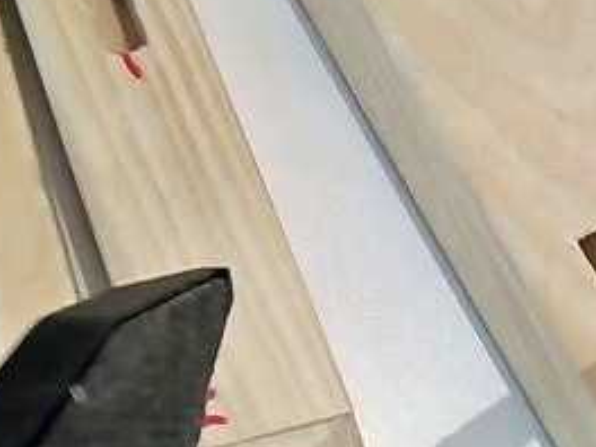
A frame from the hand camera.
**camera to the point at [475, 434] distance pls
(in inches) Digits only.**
6.2

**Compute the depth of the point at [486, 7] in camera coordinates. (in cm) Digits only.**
17.8

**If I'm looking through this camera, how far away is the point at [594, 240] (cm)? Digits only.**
15.7

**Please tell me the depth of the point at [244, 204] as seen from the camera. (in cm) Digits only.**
15.3

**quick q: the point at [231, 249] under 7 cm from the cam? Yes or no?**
No.

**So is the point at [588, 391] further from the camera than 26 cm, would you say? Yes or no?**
No.

